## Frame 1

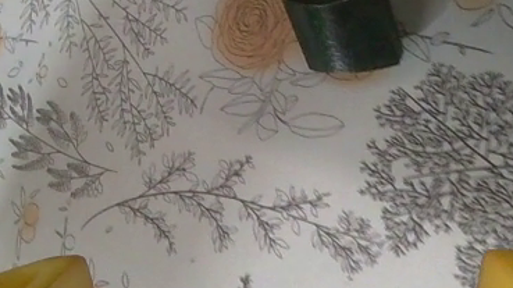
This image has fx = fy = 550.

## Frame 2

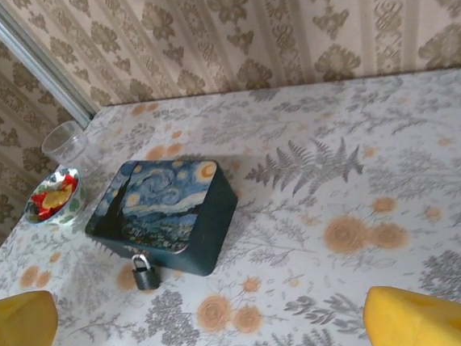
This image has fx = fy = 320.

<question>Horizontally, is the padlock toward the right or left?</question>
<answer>left</answer>
